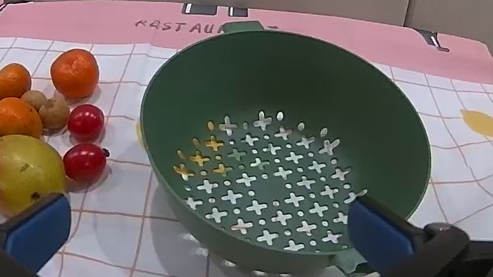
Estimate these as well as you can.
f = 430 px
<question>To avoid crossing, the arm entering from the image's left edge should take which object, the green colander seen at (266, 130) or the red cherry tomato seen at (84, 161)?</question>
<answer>the red cherry tomato</answer>
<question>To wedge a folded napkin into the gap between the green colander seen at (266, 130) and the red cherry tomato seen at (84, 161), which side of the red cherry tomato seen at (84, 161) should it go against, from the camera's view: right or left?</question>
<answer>right</answer>
